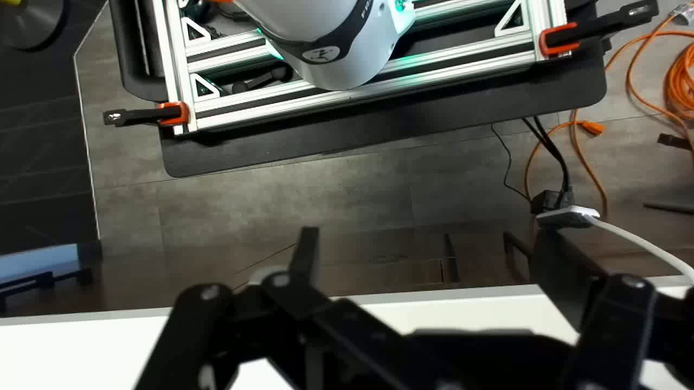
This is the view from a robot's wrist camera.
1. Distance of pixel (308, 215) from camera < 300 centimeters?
yes
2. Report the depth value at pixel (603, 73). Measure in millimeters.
454 millimeters
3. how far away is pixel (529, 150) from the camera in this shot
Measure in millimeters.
1165 millimeters
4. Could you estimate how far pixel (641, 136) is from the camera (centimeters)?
110.5 centimeters
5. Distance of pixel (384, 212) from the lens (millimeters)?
1266 millimeters
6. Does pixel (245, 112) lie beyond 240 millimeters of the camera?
yes
